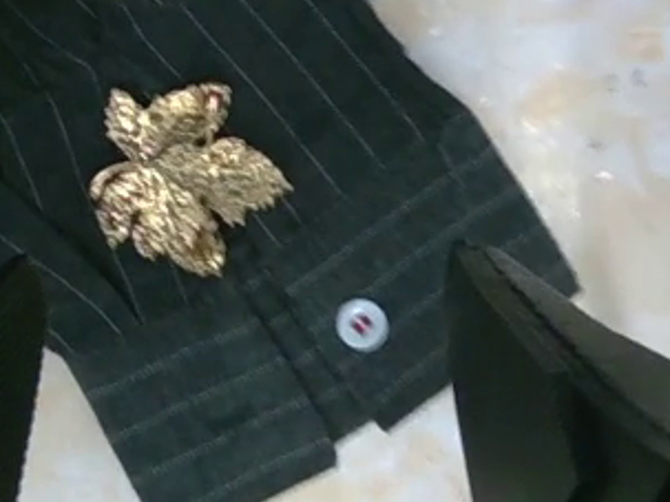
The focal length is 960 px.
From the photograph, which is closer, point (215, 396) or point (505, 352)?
point (505, 352)

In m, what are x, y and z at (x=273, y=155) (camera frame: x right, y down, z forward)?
(-0.015, -0.022, 0.220)

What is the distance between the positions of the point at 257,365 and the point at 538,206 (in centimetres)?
7.8

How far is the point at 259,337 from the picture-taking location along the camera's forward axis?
0.22 metres

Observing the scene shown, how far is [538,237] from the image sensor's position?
233 millimetres

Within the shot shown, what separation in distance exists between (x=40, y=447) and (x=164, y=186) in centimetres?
7.0

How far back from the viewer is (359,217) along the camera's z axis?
8.84 inches

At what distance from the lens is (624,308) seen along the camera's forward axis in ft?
0.81

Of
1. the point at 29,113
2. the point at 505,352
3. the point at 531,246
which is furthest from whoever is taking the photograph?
the point at 531,246

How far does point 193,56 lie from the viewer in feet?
0.70

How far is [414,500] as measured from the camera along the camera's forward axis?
0.24 metres

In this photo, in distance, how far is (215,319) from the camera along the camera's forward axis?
22.1 cm

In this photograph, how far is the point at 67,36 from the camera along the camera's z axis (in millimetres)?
205

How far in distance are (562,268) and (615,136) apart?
3.5cm

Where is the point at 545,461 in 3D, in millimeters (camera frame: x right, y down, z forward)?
(22, 22, 107)

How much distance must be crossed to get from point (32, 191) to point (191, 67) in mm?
45

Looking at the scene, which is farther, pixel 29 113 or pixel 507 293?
pixel 29 113

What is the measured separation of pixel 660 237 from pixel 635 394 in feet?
0.52

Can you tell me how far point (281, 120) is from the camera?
8.61 inches

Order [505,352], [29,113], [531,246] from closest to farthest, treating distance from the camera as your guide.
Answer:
[505,352]
[29,113]
[531,246]

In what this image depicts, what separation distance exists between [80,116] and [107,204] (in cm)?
2.1

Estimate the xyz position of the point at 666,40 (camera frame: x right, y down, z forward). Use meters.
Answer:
(0.080, -0.051, 0.235)
